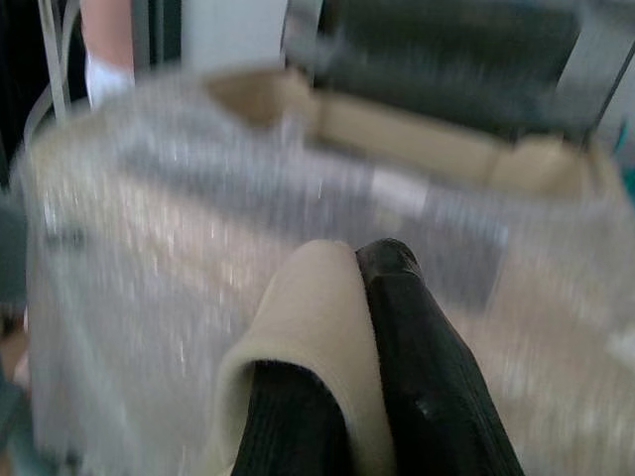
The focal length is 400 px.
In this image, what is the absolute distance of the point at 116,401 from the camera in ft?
1.131

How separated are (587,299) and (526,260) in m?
0.039

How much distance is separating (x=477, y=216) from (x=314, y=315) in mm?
228

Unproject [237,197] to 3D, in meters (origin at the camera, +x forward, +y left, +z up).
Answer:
(0.280, 0.056, 0.024)

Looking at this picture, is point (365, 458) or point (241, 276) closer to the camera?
point (365, 458)

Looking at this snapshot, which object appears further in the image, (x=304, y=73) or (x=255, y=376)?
(x=304, y=73)

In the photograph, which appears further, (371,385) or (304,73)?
(304,73)

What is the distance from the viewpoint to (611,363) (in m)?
0.209

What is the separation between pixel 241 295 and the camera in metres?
0.257

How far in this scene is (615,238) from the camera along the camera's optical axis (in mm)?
254

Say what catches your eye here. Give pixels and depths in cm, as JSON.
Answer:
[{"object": "cream cloth", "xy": [309, 317], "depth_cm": 6.0}]

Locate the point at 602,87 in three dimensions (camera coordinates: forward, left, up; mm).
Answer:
(432, -311, 157)

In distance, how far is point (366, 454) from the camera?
2.21 inches

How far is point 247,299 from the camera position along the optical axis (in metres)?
0.256

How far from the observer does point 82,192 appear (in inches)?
12.36

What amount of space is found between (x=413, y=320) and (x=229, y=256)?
0.213 m

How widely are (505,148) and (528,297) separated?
1.045 ft

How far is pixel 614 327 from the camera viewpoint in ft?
0.722
